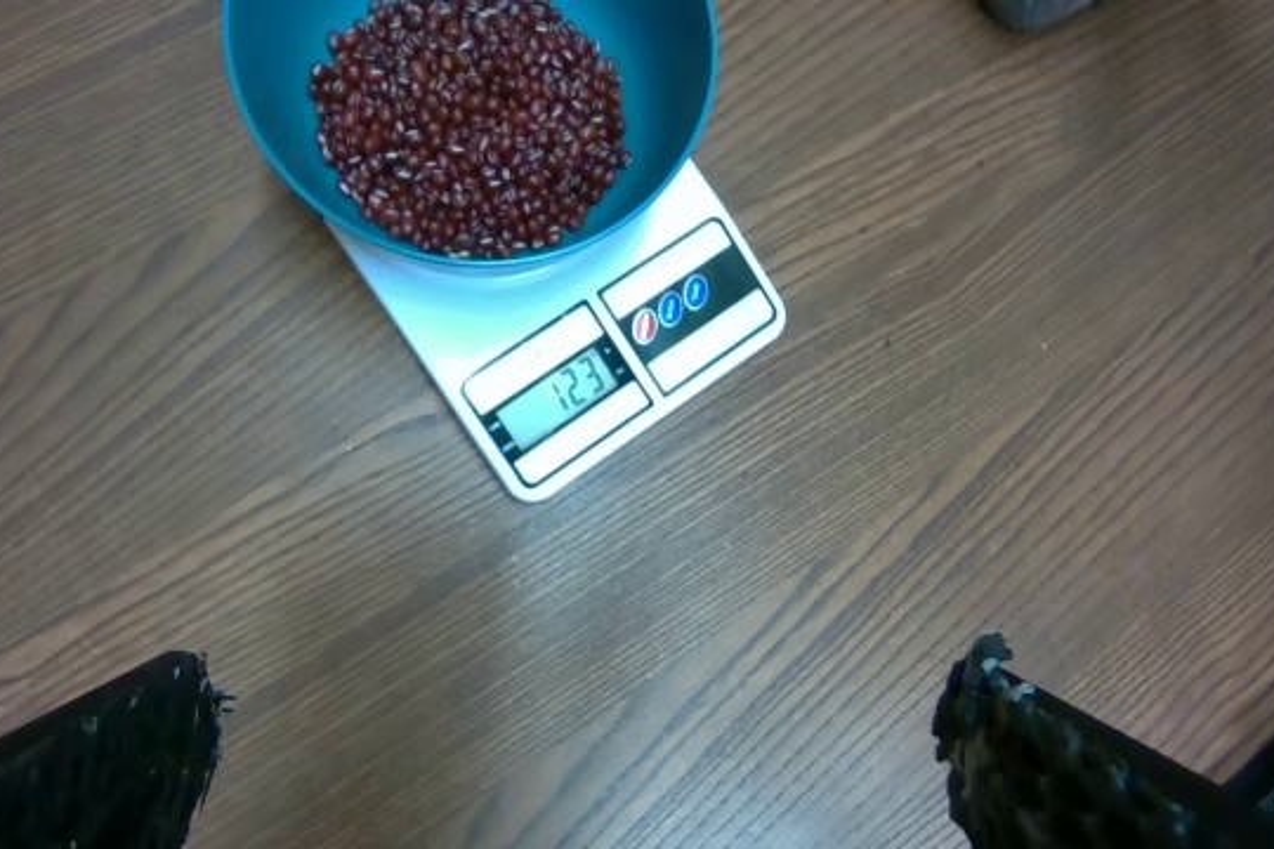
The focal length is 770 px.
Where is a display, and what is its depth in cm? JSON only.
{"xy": [557, 399], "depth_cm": 33.4}
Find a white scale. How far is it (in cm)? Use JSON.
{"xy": [574, 345], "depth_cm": 33.5}
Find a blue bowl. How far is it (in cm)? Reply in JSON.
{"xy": [274, 38], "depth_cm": 27.2}
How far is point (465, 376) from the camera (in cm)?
32.6
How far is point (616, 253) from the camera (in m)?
0.339
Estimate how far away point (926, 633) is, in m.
0.363
